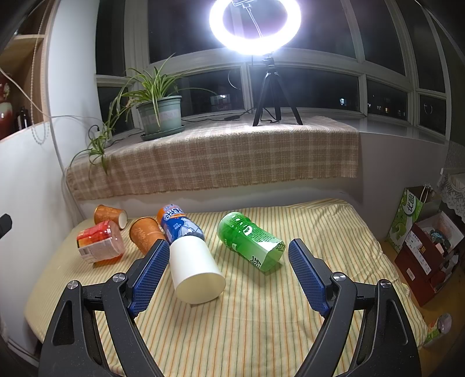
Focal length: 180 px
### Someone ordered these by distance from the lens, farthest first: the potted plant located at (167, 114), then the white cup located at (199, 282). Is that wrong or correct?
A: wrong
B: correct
B

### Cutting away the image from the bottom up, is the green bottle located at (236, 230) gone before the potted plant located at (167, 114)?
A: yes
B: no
A

